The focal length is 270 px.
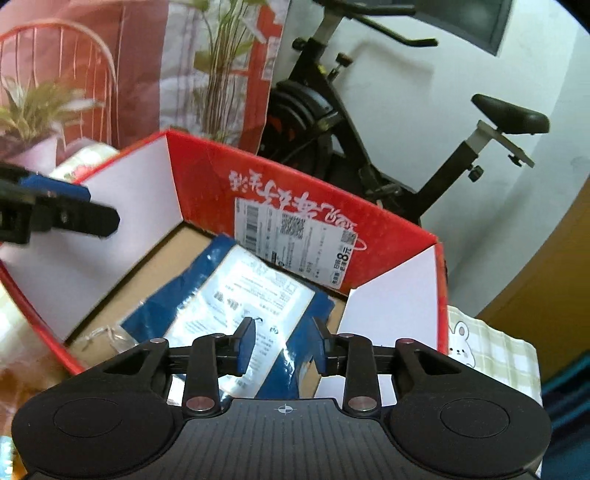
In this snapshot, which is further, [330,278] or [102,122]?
[102,122]

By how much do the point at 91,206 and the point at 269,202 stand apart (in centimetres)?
17.4

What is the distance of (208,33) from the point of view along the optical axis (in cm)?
47.8

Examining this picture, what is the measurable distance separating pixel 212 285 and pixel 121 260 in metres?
0.103

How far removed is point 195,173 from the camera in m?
0.277

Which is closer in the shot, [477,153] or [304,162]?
[477,153]

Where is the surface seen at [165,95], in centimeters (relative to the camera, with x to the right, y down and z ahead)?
(-27.6, -38.2, 52.5)

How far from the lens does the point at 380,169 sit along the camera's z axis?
3.481 ft

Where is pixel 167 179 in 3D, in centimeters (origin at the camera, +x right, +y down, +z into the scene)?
(-13.0, -8.9, 28.3)

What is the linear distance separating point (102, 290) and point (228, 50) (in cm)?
65.3

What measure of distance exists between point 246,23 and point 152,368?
793 mm

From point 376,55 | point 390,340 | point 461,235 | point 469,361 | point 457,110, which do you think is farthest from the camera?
point 461,235

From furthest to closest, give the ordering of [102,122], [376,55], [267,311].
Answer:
[376,55]
[102,122]
[267,311]

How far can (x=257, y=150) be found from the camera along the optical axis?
0.924m

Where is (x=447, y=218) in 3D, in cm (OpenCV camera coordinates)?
(68.7, -16.6, 99.2)

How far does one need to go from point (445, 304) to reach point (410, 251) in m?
0.080

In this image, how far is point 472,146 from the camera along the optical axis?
589 millimetres

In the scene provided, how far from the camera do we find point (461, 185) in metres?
0.886

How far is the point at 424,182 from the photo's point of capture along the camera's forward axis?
0.973 metres

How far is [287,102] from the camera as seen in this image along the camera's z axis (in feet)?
2.778

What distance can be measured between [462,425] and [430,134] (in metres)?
1.099

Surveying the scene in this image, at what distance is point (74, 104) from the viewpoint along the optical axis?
354 millimetres

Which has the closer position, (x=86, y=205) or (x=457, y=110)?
(x=86, y=205)
